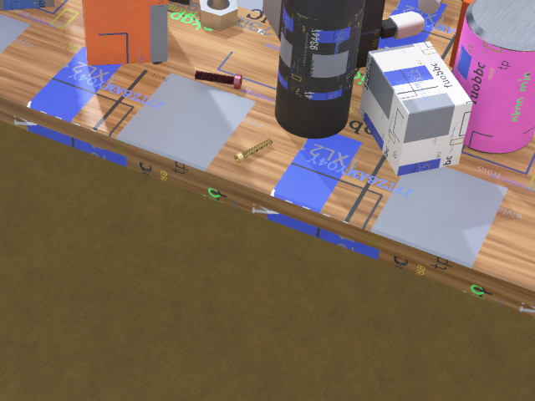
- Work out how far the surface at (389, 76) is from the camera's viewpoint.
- approximately 91.6 cm
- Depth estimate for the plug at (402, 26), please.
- approximately 104.6 cm
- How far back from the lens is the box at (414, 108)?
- approximately 89.0 cm
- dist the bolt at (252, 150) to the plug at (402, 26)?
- approximately 20.6 cm
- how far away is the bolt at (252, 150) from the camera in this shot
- approximately 93.3 cm
